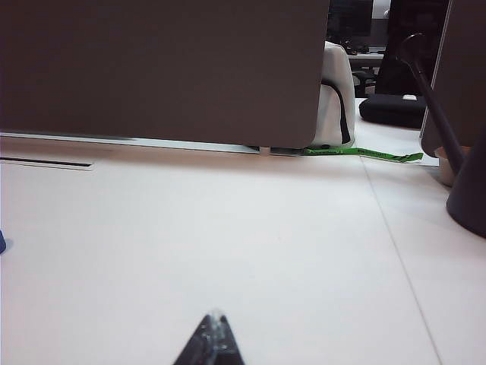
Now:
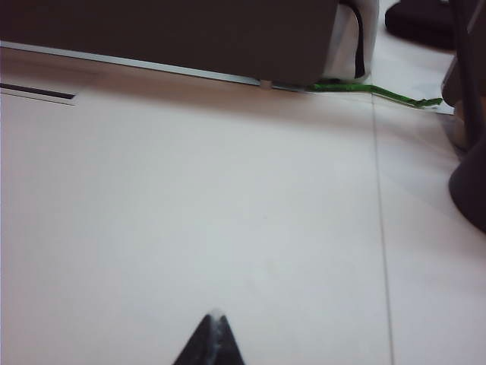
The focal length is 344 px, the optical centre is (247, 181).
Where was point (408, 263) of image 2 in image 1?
[427, 266]
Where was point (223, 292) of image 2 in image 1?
[247, 296]
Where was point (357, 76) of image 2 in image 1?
[344, 142]
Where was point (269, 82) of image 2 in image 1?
[268, 149]
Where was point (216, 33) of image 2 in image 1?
[220, 108]
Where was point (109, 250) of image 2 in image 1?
[127, 268]
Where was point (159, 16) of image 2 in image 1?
[171, 98]
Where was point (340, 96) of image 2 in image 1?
[332, 158]
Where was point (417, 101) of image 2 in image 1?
[400, 157]
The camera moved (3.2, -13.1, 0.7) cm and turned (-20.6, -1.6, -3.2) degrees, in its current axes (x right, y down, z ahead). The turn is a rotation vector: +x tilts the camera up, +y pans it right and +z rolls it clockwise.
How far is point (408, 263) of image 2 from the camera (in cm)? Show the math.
In image 1: (427, 266)
Lens distortion: small
With the camera's turn undone = (427, 266) rotated by (20.6, 1.6, 3.2) degrees = (433, 151)
Disparity in y = 151 - 263 = -112 px
Pixels from centre = 151 - 181 = -30 px
Depth = (focal length × move down - pixels from centre × move ahead) / disparity = (344 × (-13.1) - (-30) × 0.7) / (-112) = (-4506.4 - (-21)) / (-112) = -4485.4 / (-112) = 40.0 cm
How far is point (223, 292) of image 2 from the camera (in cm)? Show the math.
In image 1: (247, 296)
Lens distortion: small
With the camera's turn undone = (247, 296) rotated by (20.6, 1.6, 3.2) degrees = (254, 168)
Disparity in y = 168 - 292 = -124 px
Pixels from centre = 168 - 181 = -13 px
Depth = (focal length × move down - pixels from centre × move ahead) / disparity = (344 × (-13.1) - (-13) × 0.7) / (-124) = (-4506.4 - (-9.1)) / (-124) = -4497.3 / (-124) = 36.3 cm
